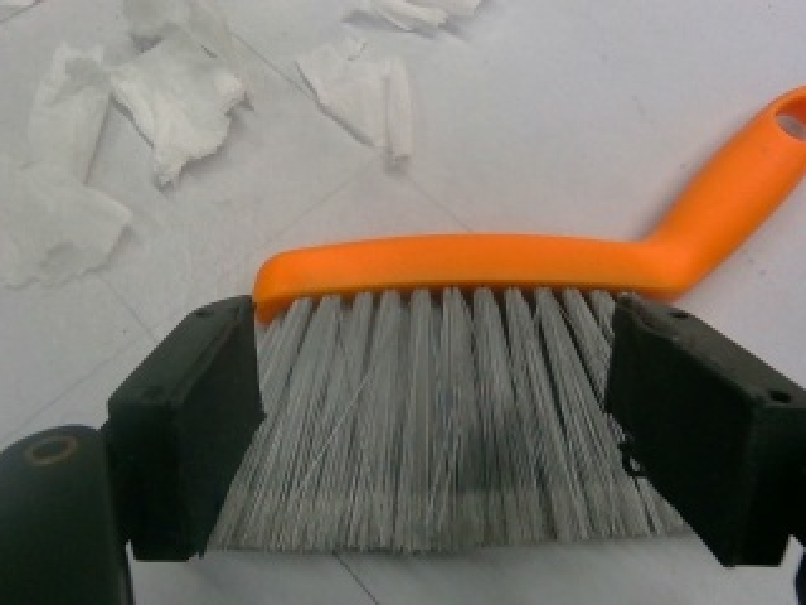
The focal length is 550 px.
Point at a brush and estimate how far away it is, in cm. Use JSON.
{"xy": [434, 442], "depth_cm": 11.1}
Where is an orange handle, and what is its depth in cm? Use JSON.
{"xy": [744, 182], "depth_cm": 16.4}
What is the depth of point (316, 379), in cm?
12.1
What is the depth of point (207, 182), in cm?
17.7
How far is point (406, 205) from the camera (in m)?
0.18
